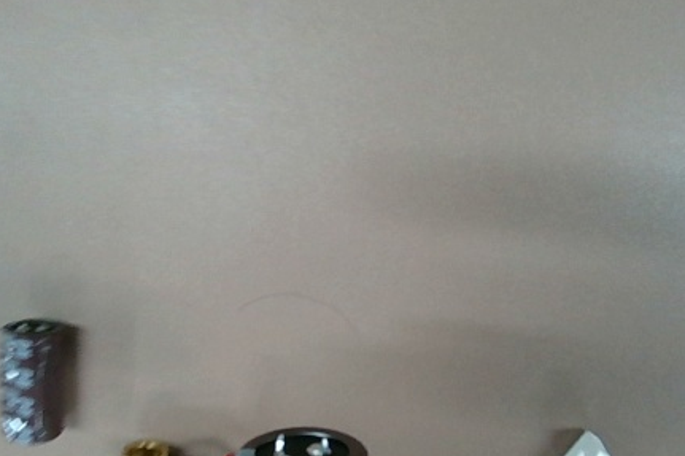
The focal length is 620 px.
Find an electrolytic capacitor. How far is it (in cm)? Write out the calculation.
Pixel: (38, 347)
Edges: (30, 444), (39, 320)
Size in pixels = √((39 - 30)² + (444 - 320)²) = 124 px
Physical size ≈ 6.5 cm
Depth = focal length · physical size / size in pixels = 620 · 6.5 / 124 = 32.5 cm
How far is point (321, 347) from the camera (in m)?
0.327
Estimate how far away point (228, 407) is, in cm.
34.0
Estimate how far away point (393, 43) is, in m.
0.286
